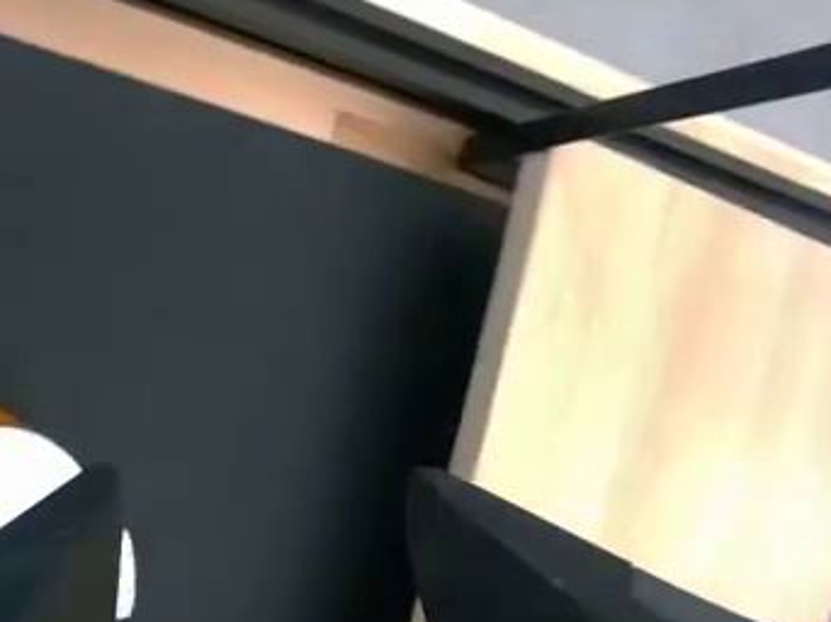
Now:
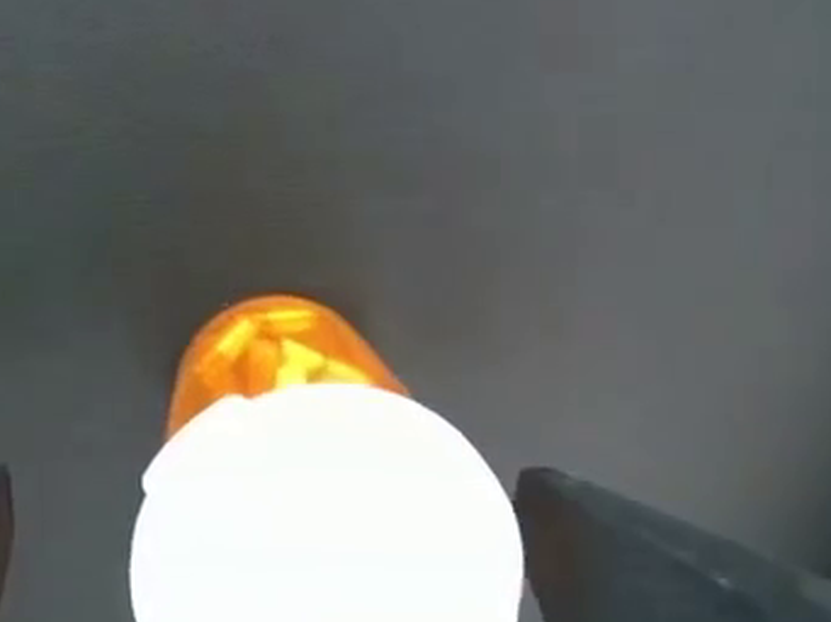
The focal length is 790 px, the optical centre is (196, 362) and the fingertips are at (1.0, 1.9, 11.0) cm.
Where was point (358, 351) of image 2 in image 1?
[11, 420]
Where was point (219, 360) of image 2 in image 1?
out of view
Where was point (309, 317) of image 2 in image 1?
out of view
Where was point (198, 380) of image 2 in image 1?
out of view
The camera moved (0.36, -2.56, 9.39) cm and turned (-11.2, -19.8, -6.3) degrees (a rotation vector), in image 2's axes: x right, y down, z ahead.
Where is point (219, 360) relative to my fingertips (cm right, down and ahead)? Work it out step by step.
In image 1: out of view, so can't triangulate
Depth by eye ~ 11.9 cm
Right of the camera = (x - centre x) * depth / focal length = (219 - 196) * 11.9 / 790 = 0.3 cm
Down from the camera = (y - centre y) * depth / focal length = (360 - 362) * 11.9 / 790 = 0.0 cm
Offset = (right, down, depth) - fingertips = (0.3, 0.0, 11.9) - (1.0, 1.9, 11.0) = (-0.7, -1.9, 0.9) cm
Would the fingertips close on that exact spot? no
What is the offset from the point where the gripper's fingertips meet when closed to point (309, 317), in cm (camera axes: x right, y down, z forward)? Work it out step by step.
In image 1: out of view, so can't triangulate
Depth by eye ~ 13.4 cm
Right of the camera = (x - centre x) * depth / focal length = (309 - 196) * 13.4 / 790 = 1.9 cm
Down from the camera = (y - centre y) * depth / focal length = (317 - 362) * 13.4 / 790 = -0.8 cm
Offset = (right, down, depth) - fingertips = (1.9, -0.8, 13.4) - (1.0, 1.9, 11.0) = (0.9, -2.7, 2.4) cm
Would the fingertips close on that exact spot? no
